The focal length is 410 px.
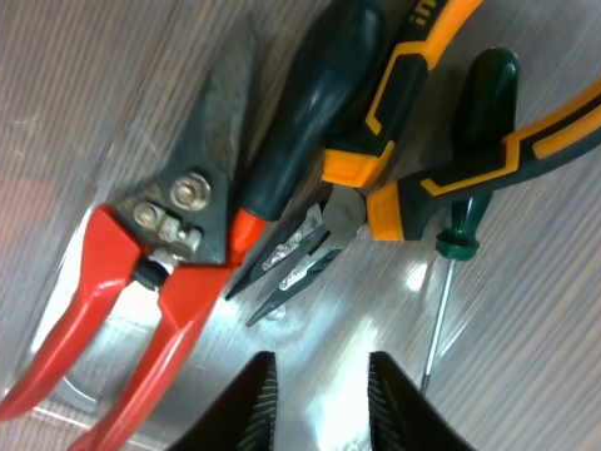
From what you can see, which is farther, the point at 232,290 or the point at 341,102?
the point at 232,290

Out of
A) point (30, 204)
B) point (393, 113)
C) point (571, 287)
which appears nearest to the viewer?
point (393, 113)

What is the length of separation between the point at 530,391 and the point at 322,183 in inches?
5.88

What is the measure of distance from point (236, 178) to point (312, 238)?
0.036 metres

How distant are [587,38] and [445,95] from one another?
5.7 cm

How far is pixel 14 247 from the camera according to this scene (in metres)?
0.154

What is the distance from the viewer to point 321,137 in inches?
5.24

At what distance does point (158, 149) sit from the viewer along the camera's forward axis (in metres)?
0.146

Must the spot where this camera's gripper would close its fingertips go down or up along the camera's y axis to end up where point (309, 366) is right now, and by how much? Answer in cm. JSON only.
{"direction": "down", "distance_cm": 2.8}

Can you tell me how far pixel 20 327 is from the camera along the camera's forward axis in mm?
165

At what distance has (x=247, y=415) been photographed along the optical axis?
65mm

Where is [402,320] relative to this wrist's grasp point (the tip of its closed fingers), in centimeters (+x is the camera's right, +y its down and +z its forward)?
(3.9, 0.7, 7.9)

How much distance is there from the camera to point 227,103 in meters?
0.142

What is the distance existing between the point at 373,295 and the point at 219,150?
3.32 inches

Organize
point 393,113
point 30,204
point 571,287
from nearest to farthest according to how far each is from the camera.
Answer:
point 393,113 → point 30,204 → point 571,287

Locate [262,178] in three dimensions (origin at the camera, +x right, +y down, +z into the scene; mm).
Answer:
(-12, -15, 134)

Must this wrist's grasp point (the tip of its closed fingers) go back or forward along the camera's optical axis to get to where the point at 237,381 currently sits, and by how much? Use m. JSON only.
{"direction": "back", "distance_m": 0.017}

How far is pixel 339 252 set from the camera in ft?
0.499

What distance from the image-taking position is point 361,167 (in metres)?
0.132

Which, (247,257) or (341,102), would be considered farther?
(247,257)

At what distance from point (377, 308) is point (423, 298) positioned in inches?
0.81

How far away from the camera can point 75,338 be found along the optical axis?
147 mm

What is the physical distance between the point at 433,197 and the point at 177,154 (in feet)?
0.290

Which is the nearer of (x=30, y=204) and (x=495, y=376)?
(x=30, y=204)

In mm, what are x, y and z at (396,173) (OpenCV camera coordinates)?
(37, -20, 153)

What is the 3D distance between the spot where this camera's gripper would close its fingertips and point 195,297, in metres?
0.067

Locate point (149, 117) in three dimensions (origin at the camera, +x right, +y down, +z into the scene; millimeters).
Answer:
(-51, -37, 142)
